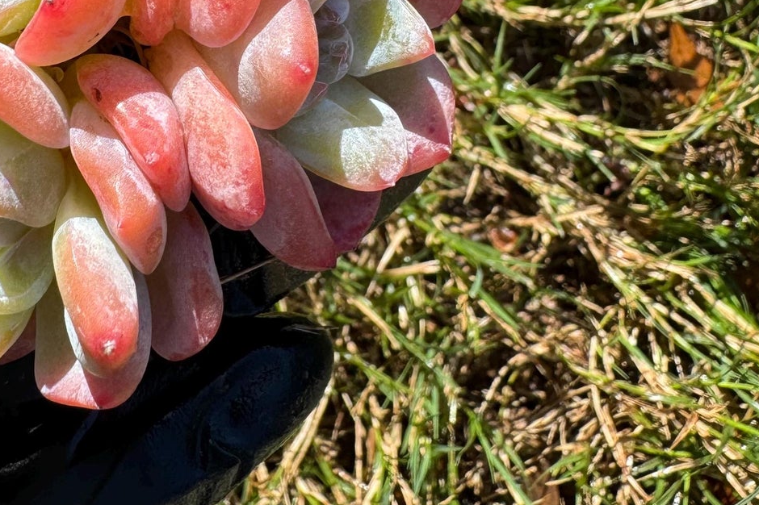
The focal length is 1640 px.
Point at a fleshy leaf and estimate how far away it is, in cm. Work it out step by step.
Position in the image: (211, 134)
Edge pixels: (169, 34), (249, 225)
Span in the image = sqrt((249 - 169)^2 + (225 - 34)^2) = 207 px
True span ≈ 2.8 cm
Depth = focal length * true span / span in the image = 1640 * 2.8 / 207 = 22.2 cm
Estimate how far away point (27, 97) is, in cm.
21.9
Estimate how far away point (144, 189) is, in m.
0.220
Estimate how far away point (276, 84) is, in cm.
21.9
